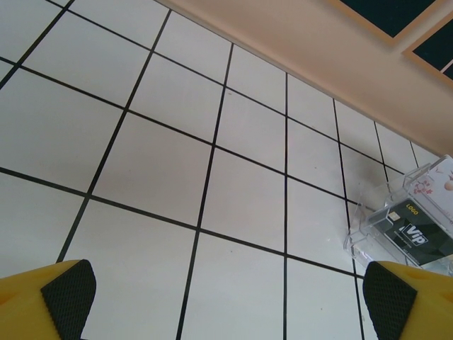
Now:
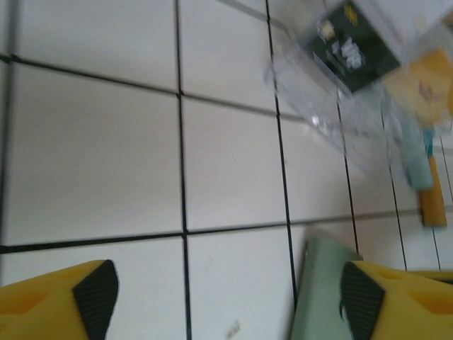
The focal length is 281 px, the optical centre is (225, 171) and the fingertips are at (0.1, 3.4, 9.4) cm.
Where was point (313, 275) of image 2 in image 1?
out of view
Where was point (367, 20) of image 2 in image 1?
[428, 214]
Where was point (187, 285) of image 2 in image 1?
out of view
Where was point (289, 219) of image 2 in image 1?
out of view
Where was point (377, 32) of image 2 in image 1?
[438, 223]
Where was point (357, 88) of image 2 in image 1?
[424, 261]
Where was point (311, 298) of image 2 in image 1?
out of view
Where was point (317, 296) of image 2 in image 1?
out of view
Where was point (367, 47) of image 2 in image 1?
[429, 233]
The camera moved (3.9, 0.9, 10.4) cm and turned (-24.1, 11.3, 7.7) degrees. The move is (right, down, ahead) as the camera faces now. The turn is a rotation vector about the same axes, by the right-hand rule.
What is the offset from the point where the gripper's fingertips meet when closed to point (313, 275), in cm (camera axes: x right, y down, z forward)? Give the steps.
Match in image 1: out of view, so can't triangulate
Depth ~ 23.2 cm
Right of the camera = (x - centre x) * depth / focal length = (313 - 225) * 23.2 / 281 = 7.3 cm
Down from the camera = (y - centre y) * depth / focal length = (275 - 171) * 23.2 / 281 = 8.6 cm
From the fingertips = (right, down, depth) - fingertips = (7.3, 8.6, 23.2) - (0.1, 3.4, 9.4) = (7.2, 5.2, 13.8) cm
Between the fingers? no
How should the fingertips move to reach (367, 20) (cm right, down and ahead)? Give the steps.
Match in image 1: (428, 214)
Lens distortion: small
Corrected for the turn = (428, 214) rotated by (24.1, -11.3, -7.7) degrees = (355, 73)
Disparity in y = 73 - 20 = 53 px
Pixels from centre = 73 - 171 = -98 px
Depth = (focal length * move down - pixels from centre * move ahead) / disparity = (281 * 0.9 - (-98) * 10.4) / 53 = (252.9 - (-1019.2)) / 53 = 1272.1 / 53 = 24.0 cm
Right of the camera ~ 12.3 cm
Down from the camera ~ -13.1 cm
From the fingertips = (right, down, depth) - fingertips = (12.3, -13.1, 24.0) - (0.1, 3.4, 9.4) = (12.2, -16.5, 14.6) cm
Between the fingers? no
